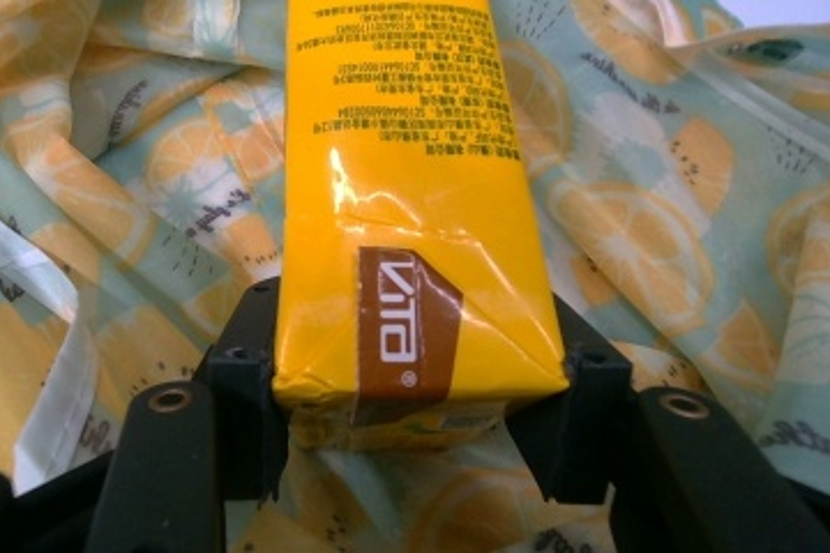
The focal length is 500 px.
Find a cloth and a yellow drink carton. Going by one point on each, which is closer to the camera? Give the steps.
Cloth: pixel (31, 173), depth ≈ 10.5 cm
Yellow drink carton: pixel (411, 208), depth ≈ 6.8 cm
Compare the depths: 6.8 < 10.5
Closer: yellow drink carton
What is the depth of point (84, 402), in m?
0.076
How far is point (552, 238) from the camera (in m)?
0.139
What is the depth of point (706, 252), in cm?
12.5
